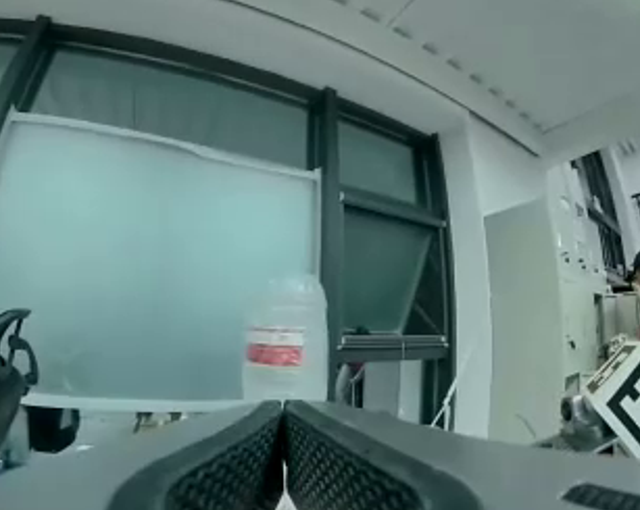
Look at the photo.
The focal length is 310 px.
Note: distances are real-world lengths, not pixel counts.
the spot at <374, 125> ↔ the spot at <78, 323> distance	212 cm
farther of the spot at <78, 323> and the spot at <420, 313>	the spot at <420, 313>
3D dist the spot at <420, 313> to the spot at <367, 302>	42 cm
foreground pick, the spot at <374, 125> vs the spot at <230, 286>	the spot at <230, 286>
camera depth of the spot at <367, 302>	201 cm
the spot at <124, 3> distance to camera	108 cm
distance camera to the spot at <357, 134>	211 cm
